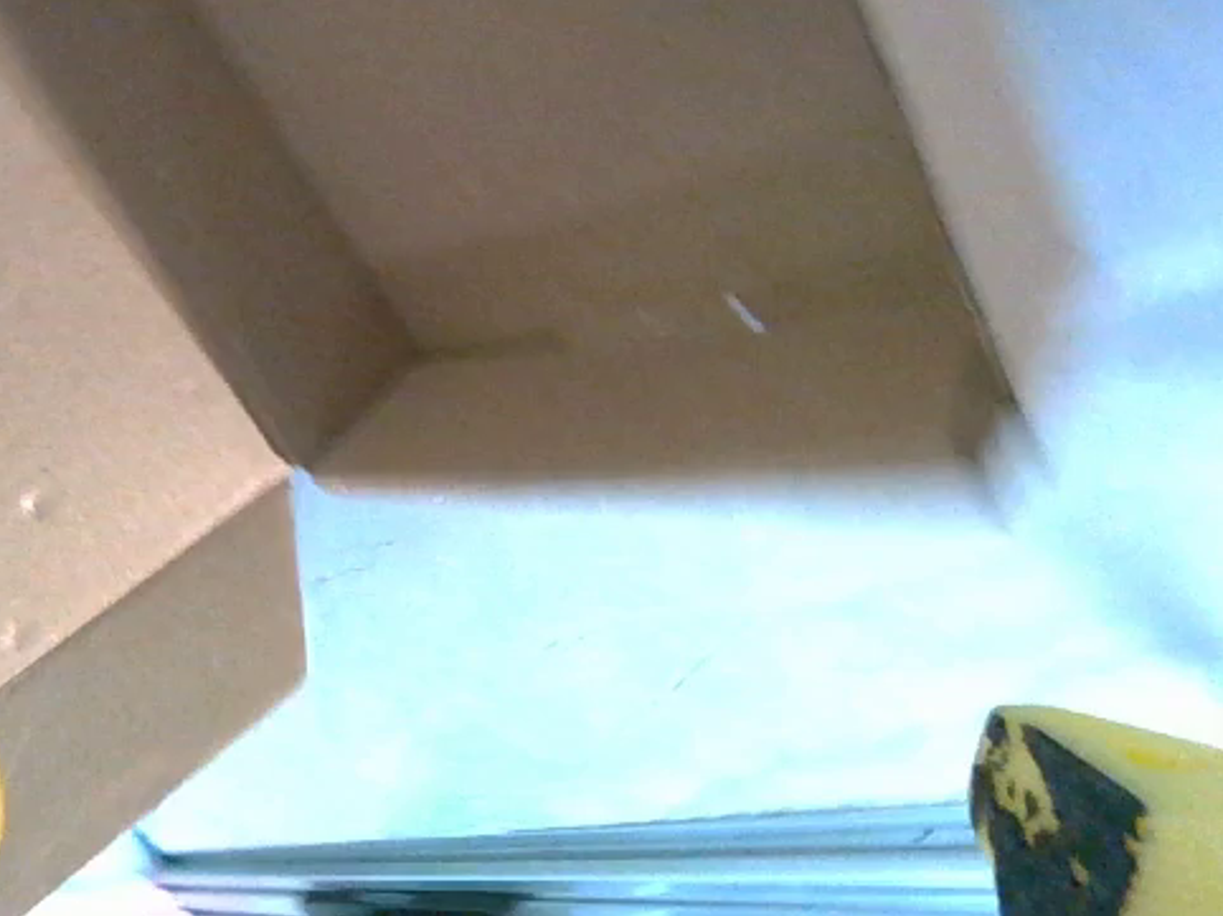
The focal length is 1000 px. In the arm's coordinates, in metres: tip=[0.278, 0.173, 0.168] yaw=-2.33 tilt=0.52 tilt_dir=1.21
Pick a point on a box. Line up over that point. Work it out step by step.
Box: at (46, 381)
Where the gripper would land: (833, 141)
Error right in the picture: about -0.122 m
Error up in the picture: about -0.031 m
Picture right, in the arm's axes = (cos(yaw), sin(yaw)) = (cos(-2.33), sin(-2.33)) = (-0.688, -0.725)
Picture up, in the arm's axes = (-sin(yaw), cos(yaw)) = (0.725, -0.688)
Move = error right * picture right + error up * picture up = -0.122 * (-0.688, -0.725) + (-0.031) * (0.725, -0.688) = (0.061, 0.110) m
Goal = tip + move = (0.278, 0.173) + (0.061, 0.110) = (0.339, 0.283) m
Distance to move = sqrt(0.061^2 + 0.110^2) = 0.126 m
Already lined up (within 0.02 m)? 0.126 >= 0.02, so no
